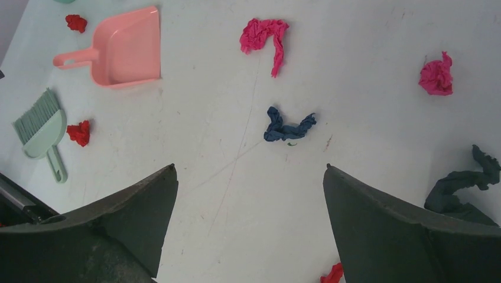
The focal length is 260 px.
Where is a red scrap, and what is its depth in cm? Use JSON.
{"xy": [78, 132], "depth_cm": 44.9}
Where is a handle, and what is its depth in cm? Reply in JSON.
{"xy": [56, 164], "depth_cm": 47.8}
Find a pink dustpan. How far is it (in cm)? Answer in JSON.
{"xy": [122, 54], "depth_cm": 46.8}
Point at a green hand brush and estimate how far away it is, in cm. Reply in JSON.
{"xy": [41, 125], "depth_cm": 51.5}
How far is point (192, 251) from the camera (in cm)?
35.4
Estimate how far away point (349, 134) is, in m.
0.309
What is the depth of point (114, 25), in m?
0.472
